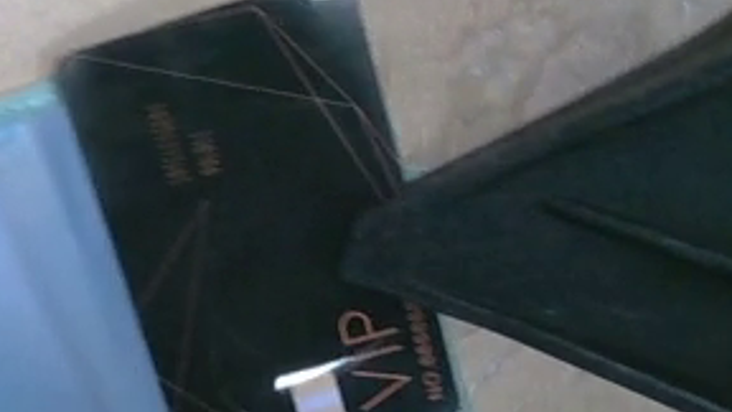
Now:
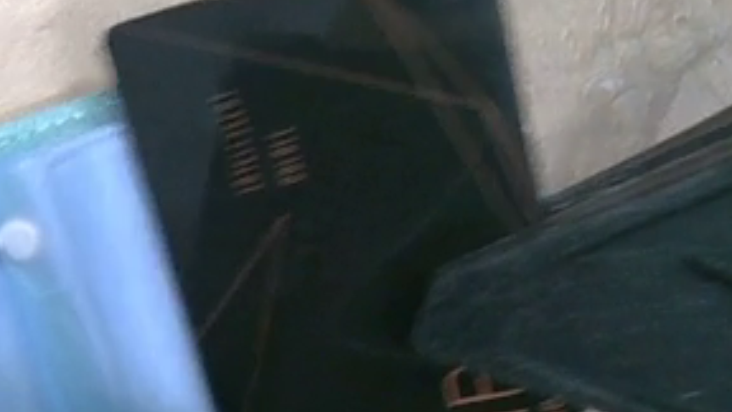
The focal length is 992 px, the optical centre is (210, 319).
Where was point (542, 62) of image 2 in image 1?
[413, 53]
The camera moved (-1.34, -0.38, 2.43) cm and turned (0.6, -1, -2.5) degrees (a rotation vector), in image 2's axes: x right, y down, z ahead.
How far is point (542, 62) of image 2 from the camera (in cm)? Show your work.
Same point in image 1: (413, 53)
Lens distortion: small
Without the rotation = (413, 53) rotated by (-0.6, 1, 2.5) degrees = (442, 73)
Shift in x = 442 − 542 = -100 px
Pixels from centre = 442 − 210 = 232 px
Depth = (focal length × move right − pixels from centre × move ahead) / shift = (992 × (-1.34) − 232 × 2.43) / (-100) = (-1329.28 − 563.76) / (-100) = -1893.04 / (-100) = 18.9 cm
